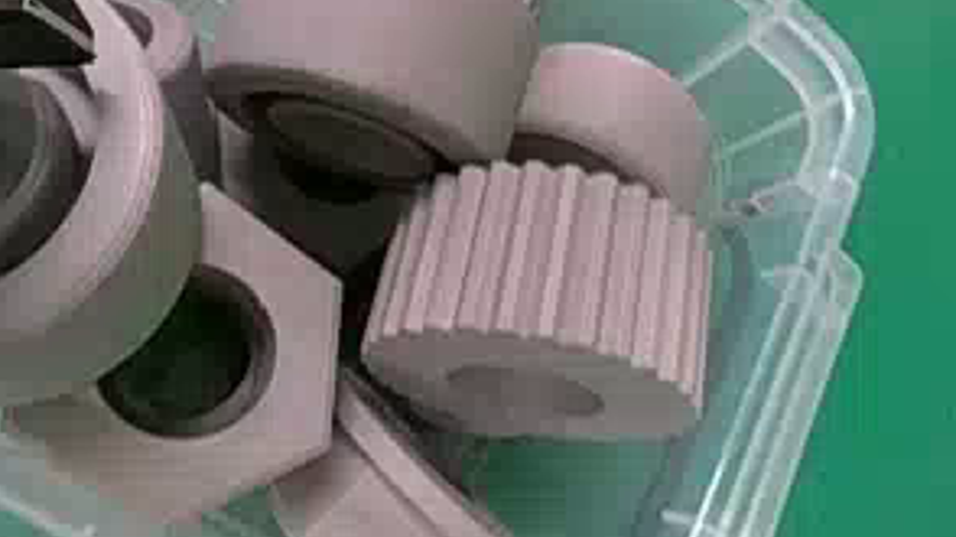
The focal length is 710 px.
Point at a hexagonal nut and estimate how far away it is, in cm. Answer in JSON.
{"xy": [170, 457], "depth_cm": 19.4}
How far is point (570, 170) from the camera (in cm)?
19.6
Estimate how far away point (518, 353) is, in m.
0.192
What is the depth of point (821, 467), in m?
0.397
